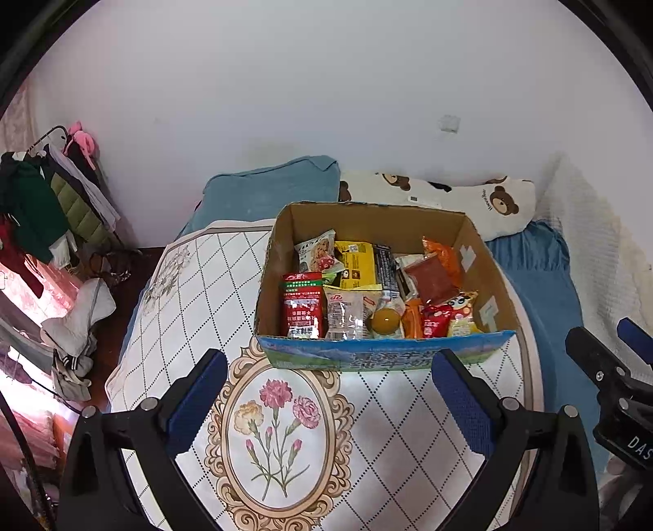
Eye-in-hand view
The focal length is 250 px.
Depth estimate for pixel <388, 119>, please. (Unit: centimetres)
93.2 cm
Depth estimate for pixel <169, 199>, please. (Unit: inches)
52.3 in
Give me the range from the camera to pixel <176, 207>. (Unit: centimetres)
137.7 cm
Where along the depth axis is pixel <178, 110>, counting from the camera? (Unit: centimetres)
88.2 cm
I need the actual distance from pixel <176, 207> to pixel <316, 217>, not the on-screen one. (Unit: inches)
55.0 in
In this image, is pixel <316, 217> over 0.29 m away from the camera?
yes
